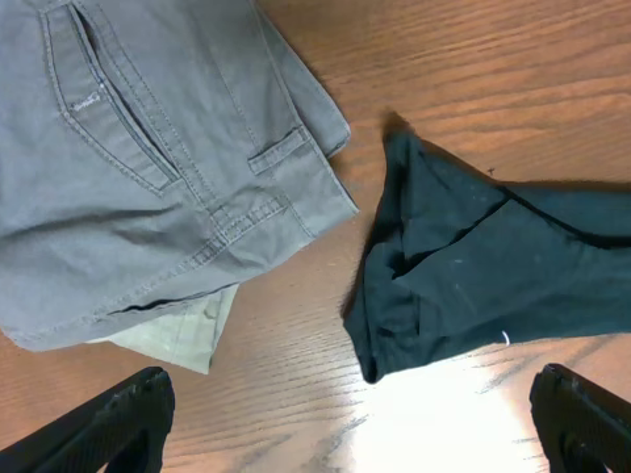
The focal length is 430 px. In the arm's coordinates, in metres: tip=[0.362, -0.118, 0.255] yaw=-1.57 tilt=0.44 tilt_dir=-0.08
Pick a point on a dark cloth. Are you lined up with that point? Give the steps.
Dark cloth: pixel (533, 263)
Where the gripper would land: (341, 271)
Offset right in the picture ~ 0.154 m
Offset up in the picture ~ 0.009 m
Picture right, in the arm's axes = (cos(yaw), sin(yaw)) = (cos(-1.57), sin(-1.57)) = (0.001, -1.000)
Picture up, in the arm's axes = (-sin(yaw), cos(yaw)) = (1.000, 0.001)
Move = offset right * picture right + offset up * picture up = 0.154 * (0.001, -1.000) + 0.009 * (1.000, 0.001) = (0.009, -0.154) m
Target = tip + move = (0.362, -0.118) + (0.009, -0.154) = (0.371, -0.272) m
Length of the move = sqrt(0.009**2 + (-0.154)**2) = 0.154 m
Lined up (within 0.02 m)? 0.154 >= 0.02, so no
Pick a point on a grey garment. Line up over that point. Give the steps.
Grey garment: pixel (138, 125)
Where the gripper would land: (341, 271)
Offset right in the picture ~ -0.123 m
Offset up in the picture ~ 0.097 m
Picture right, in the arm's axes = (cos(yaw), sin(yaw)) = (cos(-1.57), sin(-1.57)) = (0.001, -1.000)
Picture up, in the arm's axes = (-sin(yaw), cos(yaw)) = (1.000, 0.001)
Move = offset right * picture right + offset up * picture up = -0.123 * (0.001, -1.000) + 0.097 * (1.000, 0.001) = (0.097, 0.123) m
Target = tip + move = (0.362, -0.118) + (0.097, 0.123) = (0.459, 0.005) m
Length of the move = sqrt(0.097**2 + 0.123**2) = 0.157 m
Lined up to begin with (within 0.02 m)? 0.157 >= 0.02, so no
